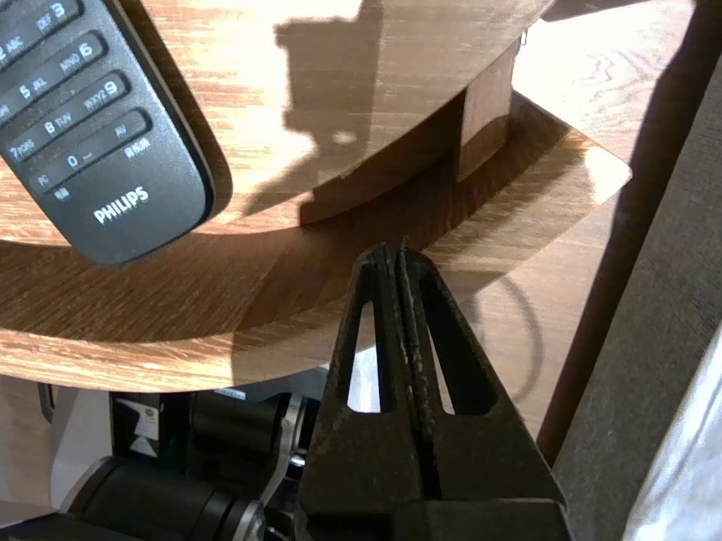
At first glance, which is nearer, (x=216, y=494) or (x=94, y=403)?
(x=216, y=494)

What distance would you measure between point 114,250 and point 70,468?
740mm

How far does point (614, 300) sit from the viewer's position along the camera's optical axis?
0.715 meters

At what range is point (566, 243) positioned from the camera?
0.709 meters

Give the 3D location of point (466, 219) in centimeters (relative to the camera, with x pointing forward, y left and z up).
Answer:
(12.2, -2.6, 1.3)

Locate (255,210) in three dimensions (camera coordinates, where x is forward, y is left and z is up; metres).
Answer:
(0.134, 0.030, 0.017)

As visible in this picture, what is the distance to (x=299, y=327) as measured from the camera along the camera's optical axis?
0.139m

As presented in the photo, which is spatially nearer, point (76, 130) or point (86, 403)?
point (76, 130)

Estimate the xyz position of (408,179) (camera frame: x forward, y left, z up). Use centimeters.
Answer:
(13.9, -1.3, 2.6)

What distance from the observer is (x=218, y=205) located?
0.133 meters

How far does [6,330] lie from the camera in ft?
0.510

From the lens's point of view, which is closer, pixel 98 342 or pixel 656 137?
pixel 98 342

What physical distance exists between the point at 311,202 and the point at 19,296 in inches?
4.27

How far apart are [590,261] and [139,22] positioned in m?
0.708

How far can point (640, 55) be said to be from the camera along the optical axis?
0.618 meters

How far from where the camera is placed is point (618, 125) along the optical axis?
650 millimetres

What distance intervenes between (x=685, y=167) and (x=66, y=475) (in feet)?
2.939

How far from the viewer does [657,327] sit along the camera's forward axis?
0.501 metres

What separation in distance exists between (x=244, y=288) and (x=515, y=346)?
0.694 metres

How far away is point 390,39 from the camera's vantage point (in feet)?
0.352

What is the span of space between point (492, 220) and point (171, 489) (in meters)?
0.463

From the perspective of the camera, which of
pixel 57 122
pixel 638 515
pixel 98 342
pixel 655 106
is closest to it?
pixel 57 122

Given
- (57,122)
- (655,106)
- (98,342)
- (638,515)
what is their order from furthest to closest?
(655,106) → (638,515) → (98,342) → (57,122)
